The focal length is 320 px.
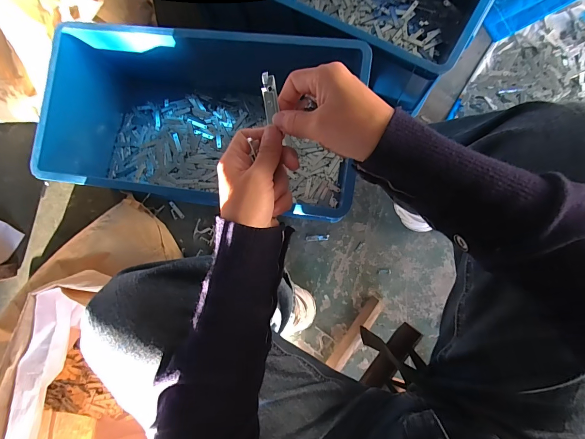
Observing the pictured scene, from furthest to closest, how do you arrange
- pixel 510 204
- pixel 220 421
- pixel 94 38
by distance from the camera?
pixel 94 38 → pixel 220 421 → pixel 510 204

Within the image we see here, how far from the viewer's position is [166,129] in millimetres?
785

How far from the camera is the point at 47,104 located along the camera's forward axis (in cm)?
62.0

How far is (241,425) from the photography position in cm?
25.5

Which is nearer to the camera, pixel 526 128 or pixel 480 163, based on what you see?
pixel 480 163

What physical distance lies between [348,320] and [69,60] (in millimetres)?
784

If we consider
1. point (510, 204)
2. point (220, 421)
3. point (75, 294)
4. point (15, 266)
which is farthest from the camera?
point (15, 266)

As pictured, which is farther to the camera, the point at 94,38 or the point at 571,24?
the point at 571,24

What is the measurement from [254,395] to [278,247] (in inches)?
4.94

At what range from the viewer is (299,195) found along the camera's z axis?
0.734 metres

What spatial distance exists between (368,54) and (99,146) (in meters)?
0.634

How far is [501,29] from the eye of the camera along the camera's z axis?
716mm

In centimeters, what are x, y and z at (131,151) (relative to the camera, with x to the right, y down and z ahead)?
(-38.9, -16.5, 78.6)

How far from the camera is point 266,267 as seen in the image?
0.853 ft

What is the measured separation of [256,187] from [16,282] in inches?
35.97

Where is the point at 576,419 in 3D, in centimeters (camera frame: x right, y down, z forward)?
(25.7, 18.1, 29.4)

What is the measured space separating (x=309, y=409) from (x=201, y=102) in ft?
2.291

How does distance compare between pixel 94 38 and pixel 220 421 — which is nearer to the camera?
pixel 220 421

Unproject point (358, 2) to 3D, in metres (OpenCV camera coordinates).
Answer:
(0.149, -0.493, 0.735)

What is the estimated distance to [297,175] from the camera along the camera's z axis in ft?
2.401

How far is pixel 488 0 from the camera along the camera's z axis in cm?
53.3

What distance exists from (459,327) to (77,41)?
2.694ft

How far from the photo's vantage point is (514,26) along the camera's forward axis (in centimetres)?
71.7
